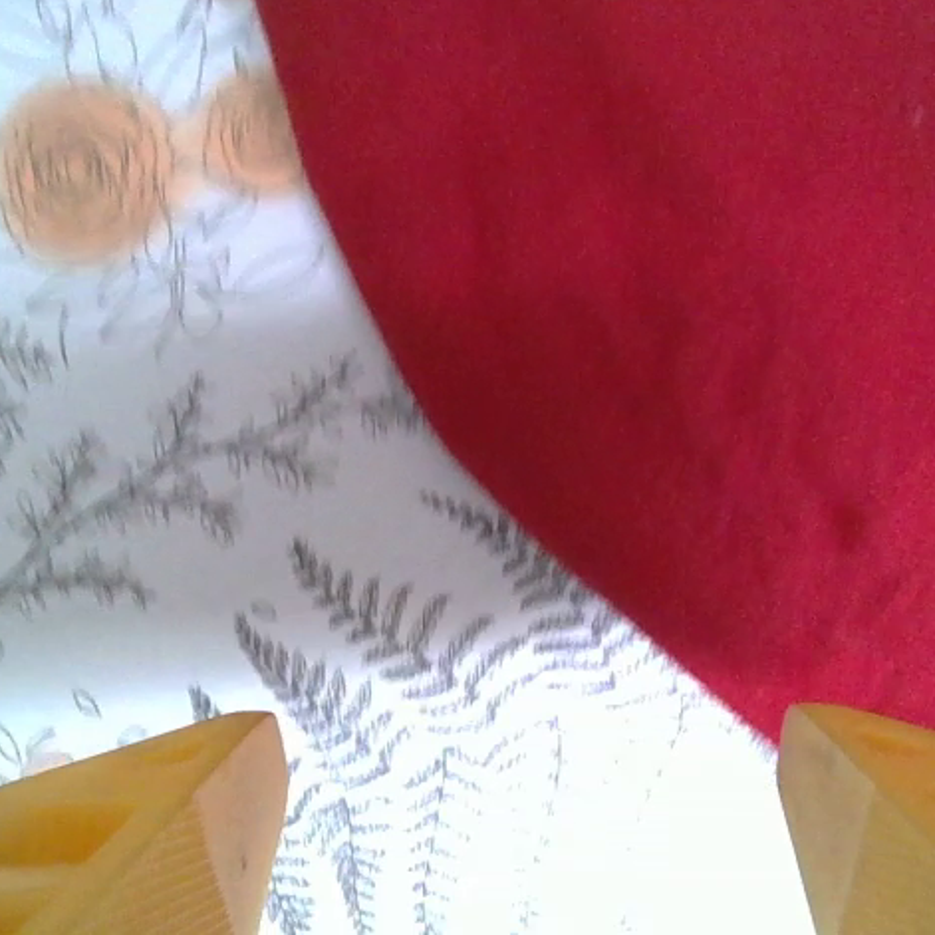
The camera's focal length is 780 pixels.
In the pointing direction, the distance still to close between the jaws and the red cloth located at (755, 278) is 85 mm.
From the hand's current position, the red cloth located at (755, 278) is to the right.
